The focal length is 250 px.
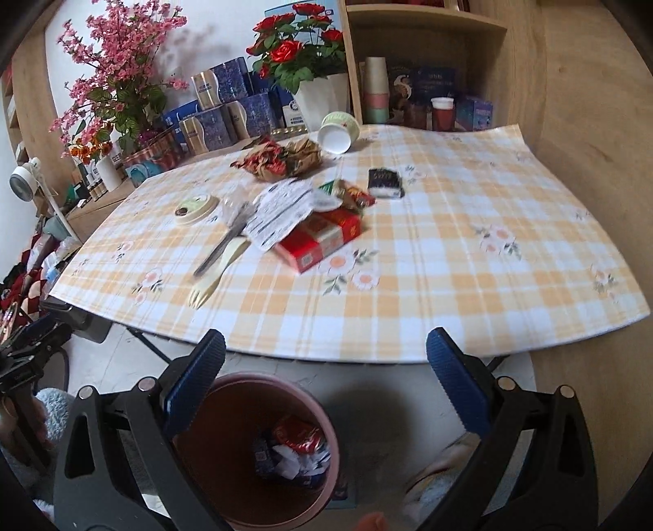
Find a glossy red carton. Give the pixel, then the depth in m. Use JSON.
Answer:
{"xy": [320, 239], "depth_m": 0.263}

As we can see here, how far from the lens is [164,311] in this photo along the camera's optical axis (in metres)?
0.25

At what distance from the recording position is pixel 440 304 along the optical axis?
0.21m

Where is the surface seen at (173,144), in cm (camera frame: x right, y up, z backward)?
(-63.0, 48.2, -80.7)

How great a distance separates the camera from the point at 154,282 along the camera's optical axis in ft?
0.96

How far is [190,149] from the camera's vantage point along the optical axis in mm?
852

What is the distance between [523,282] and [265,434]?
52.2 cm

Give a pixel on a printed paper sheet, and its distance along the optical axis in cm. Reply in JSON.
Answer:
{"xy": [282, 212], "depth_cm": 28.9}

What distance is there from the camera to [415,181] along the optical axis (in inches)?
14.55

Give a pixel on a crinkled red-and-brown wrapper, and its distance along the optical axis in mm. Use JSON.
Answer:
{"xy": [282, 159], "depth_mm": 393}

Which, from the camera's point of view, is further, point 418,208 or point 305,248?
point 418,208

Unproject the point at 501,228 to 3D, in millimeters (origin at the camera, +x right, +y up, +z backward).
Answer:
(227, 43, -268)

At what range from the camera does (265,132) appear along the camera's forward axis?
32.76 inches

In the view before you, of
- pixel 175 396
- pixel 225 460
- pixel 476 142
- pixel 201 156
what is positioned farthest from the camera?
pixel 201 156

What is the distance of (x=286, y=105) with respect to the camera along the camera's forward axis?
31.18 inches

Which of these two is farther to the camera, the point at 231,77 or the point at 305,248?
the point at 231,77

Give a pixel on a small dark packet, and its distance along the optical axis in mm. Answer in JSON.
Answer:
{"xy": [383, 184], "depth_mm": 339}

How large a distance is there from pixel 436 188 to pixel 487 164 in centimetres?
18.6

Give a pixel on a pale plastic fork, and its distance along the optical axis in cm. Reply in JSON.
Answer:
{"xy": [216, 268], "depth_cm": 29.0}

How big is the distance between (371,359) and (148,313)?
27.0cm

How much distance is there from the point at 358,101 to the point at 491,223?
0.45 meters

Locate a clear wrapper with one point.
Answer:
(234, 206)

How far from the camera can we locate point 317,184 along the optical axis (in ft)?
1.33
